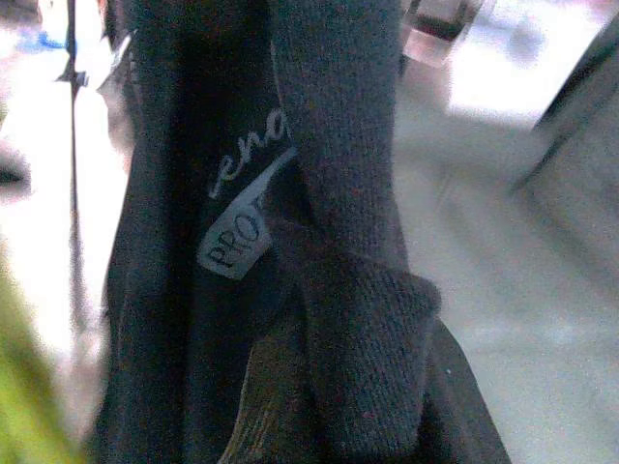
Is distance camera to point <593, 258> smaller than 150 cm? yes
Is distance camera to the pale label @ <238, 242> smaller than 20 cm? yes
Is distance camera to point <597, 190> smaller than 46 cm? no
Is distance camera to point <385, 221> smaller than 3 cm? no
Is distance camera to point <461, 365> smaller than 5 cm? no
